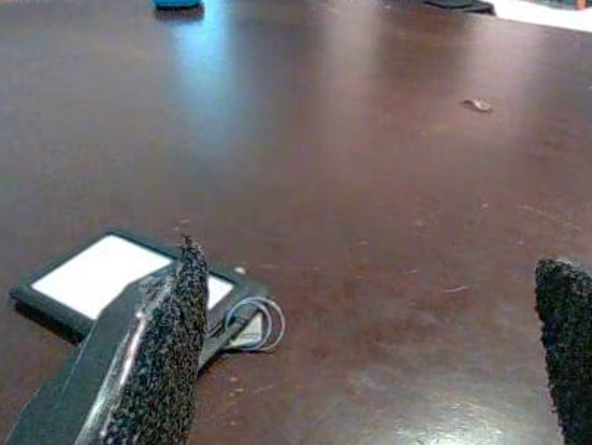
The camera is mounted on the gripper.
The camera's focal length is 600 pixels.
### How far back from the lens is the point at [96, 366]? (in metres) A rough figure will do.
0.08 metres.

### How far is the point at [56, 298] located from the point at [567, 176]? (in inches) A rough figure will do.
11 inches.

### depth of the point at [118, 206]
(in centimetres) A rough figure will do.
33 centimetres.

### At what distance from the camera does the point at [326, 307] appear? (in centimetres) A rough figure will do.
26 centimetres.

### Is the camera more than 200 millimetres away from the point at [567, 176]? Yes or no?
Yes.

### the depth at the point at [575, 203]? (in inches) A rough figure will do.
13 inches.

